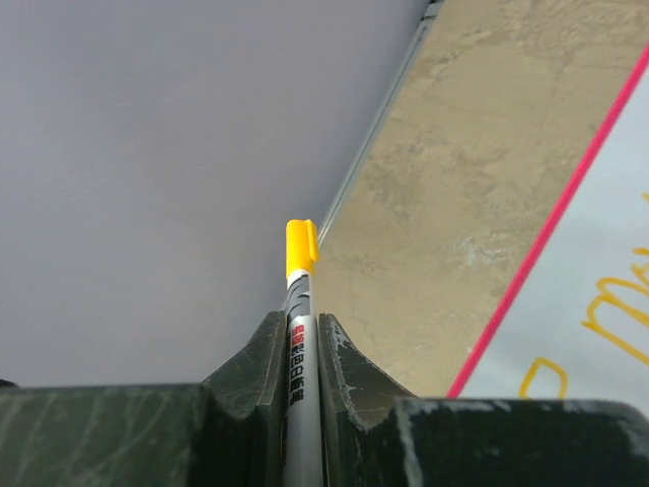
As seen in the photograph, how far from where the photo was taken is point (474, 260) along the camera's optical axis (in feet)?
1.566

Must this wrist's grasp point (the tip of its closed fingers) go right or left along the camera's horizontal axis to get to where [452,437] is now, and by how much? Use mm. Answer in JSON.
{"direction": "right", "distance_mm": 16}

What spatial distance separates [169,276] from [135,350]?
0.114 meters

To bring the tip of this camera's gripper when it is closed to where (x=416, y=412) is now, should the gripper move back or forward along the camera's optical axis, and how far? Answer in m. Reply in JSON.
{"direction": "back", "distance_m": 0.114}

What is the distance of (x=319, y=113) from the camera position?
66.1 centimetres

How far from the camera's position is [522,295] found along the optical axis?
9.78 inches

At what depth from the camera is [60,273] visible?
511 mm

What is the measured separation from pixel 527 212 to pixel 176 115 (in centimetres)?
41.8

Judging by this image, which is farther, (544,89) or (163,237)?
(163,237)

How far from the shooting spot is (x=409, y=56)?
694 millimetres

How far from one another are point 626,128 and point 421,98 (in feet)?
1.296

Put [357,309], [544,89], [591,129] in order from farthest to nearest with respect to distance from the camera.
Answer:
[357,309], [544,89], [591,129]

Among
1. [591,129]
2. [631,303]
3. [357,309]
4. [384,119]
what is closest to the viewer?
[631,303]

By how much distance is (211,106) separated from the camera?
0.561m

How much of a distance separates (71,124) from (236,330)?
1.211 feet

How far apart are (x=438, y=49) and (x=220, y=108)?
0.316m

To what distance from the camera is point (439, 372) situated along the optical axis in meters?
0.459

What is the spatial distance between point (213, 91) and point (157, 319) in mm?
314

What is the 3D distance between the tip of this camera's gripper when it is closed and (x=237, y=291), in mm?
537

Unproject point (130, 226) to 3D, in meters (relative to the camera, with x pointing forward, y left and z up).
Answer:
(0.544, 0.244, 0.021)

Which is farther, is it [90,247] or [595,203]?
[90,247]

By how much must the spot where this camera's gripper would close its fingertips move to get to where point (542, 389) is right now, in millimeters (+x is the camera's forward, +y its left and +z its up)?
(92, -124, -51)

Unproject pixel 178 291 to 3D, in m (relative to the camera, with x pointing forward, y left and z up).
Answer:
(0.609, 0.204, -0.068)

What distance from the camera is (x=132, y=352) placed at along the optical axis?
59.4cm

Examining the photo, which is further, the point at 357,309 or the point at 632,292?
the point at 357,309

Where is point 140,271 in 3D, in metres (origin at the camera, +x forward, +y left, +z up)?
(0.568, 0.242, -0.037)

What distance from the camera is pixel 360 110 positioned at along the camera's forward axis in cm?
70.3
